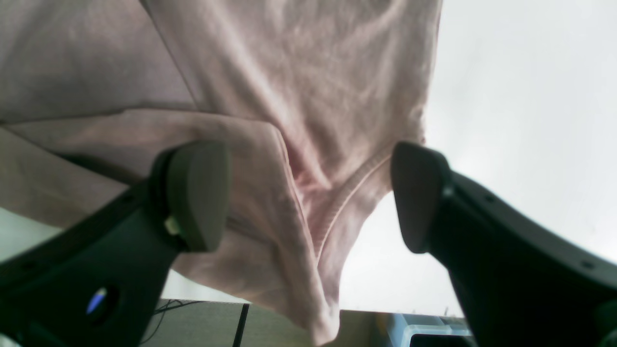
Is the surface at (423, 233) located more distant from the camera compared to the surface at (180, 97)?
no
From the camera, how far is the surface at (44, 93), in cm? Reply in plain English.
Close to 14.4 cm.
How far does the surface at (279, 242) lie from the point of view of this shot, in cm? Reply in plain English.
Roughly 14.5 cm from the viewpoint.
how far away is the surface at (414, 33) from the camera in this shot
(in cm) Reply in plain English.
Around 15.2 cm.
